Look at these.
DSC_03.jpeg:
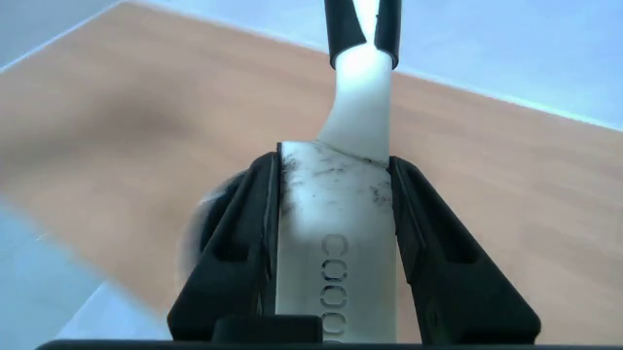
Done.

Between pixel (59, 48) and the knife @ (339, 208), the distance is 1003 mm.
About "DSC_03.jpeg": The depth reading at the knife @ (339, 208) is 112 mm.
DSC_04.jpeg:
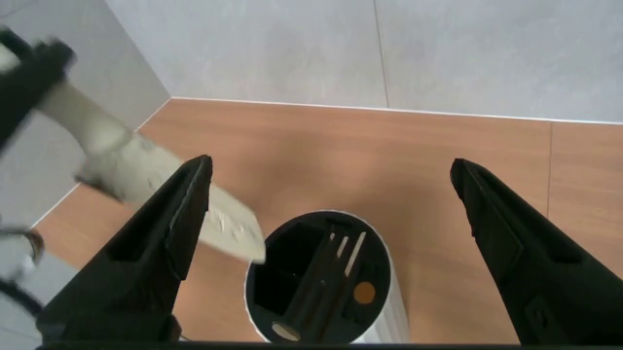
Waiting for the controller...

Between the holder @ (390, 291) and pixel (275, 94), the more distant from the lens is pixel (275, 94).
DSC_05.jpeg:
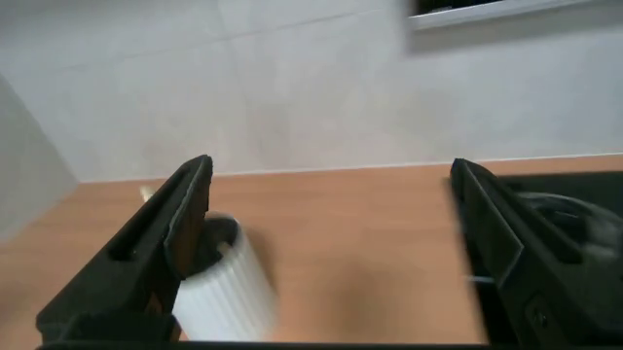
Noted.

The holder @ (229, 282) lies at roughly 423 mm from the camera.
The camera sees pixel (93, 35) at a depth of 818 mm.
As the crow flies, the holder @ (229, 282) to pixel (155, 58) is 666 mm.
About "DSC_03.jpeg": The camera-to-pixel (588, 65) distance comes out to 457 mm.
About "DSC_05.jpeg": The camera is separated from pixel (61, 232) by 918 mm.
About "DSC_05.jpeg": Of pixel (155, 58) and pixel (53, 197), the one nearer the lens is pixel (155, 58).
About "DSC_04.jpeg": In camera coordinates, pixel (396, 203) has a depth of 552 mm.
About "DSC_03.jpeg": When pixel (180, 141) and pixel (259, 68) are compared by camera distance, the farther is pixel (259, 68).
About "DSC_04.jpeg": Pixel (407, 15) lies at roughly 543 mm from the camera.
